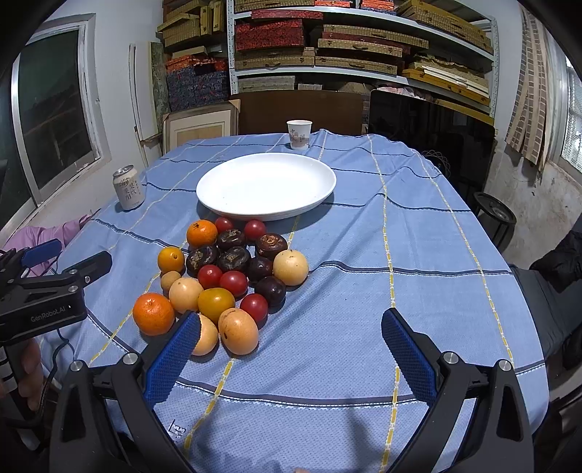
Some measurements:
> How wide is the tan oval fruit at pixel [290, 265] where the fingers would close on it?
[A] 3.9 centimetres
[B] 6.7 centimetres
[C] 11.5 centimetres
[A]
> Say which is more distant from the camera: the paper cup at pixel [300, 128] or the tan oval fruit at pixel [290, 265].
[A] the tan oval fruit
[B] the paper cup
[B]
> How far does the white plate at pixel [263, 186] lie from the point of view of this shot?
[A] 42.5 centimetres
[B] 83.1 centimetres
[A]
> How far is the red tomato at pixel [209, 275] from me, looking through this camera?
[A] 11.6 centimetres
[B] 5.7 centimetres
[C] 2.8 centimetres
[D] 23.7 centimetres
[D]
